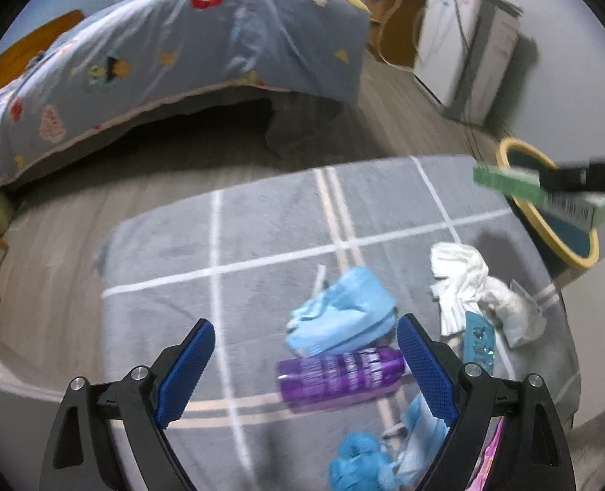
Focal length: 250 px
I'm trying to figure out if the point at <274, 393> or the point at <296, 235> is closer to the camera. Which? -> point at <274, 393>
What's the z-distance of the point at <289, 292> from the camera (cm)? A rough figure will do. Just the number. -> 21
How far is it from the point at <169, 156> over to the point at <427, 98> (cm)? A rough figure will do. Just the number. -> 106
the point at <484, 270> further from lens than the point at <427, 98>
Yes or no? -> No
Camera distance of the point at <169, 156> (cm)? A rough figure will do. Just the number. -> 66
